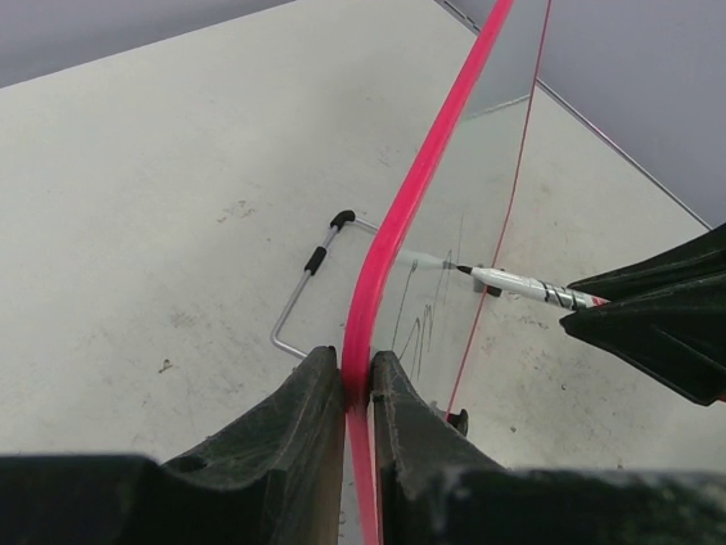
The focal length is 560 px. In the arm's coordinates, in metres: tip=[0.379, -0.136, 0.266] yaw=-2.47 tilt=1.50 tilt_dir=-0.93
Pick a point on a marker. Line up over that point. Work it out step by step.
Marker: pixel (572, 300)
Where the gripper would land: (355, 360)
Gap right in the picture ≈ 0.123 m
Gap up in the picture ≈ 0.081 m
Picture right, in the arm's axes = (cos(yaw), sin(yaw)) = (cos(-2.47), sin(-2.47)) = (-0.783, -0.622)
Picture up, in the arm's axes = (-sin(yaw), cos(yaw)) = (0.622, -0.783)
Move = gap right × picture right + gap up × picture up = 0.123 × (-0.783, -0.622) + 0.081 × (0.622, -0.783) = (-0.046, -0.140) m
Target = tip + move = (0.379, -0.136) + (-0.046, -0.140) = (0.333, -0.276) m
Length of the move = √((-0.046)² + (-0.140)²) = 0.147 m
Lined up before the move (within 0.02 m)? 0.147 ≥ 0.02, so no
